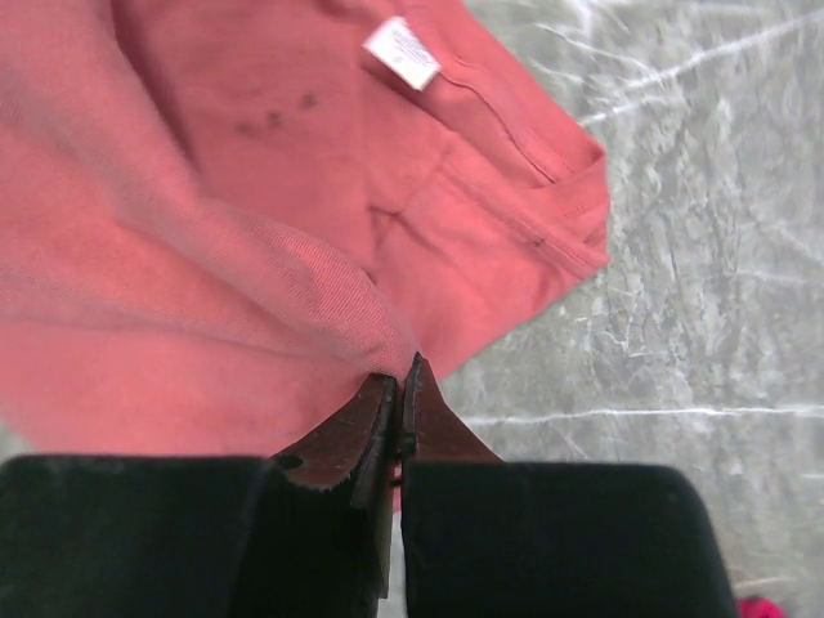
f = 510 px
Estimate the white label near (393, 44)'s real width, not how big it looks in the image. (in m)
roughly 0.017 m
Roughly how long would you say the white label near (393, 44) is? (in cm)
roughly 2.8 cm
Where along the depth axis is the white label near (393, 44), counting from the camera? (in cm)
roughly 20.4 cm
